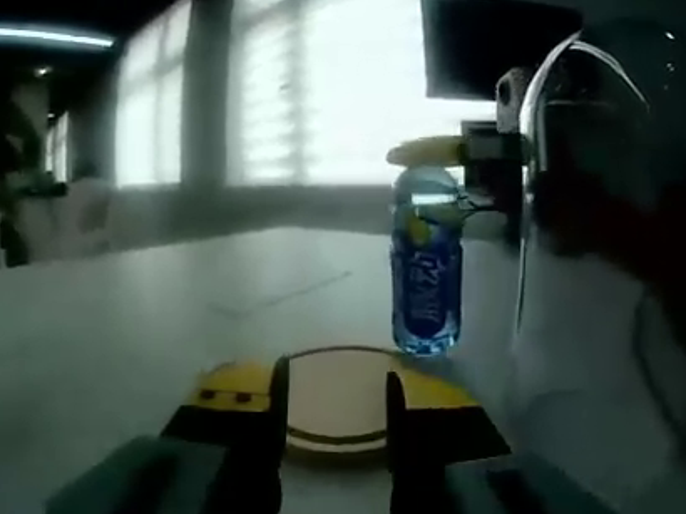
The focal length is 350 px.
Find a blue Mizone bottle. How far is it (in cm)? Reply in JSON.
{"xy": [425, 233], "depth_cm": 31.1}
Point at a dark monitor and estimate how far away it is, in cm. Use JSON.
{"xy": [477, 39], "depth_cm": 100.6}
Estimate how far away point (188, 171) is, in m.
2.544
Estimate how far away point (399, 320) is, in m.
0.333
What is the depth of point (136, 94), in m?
3.132
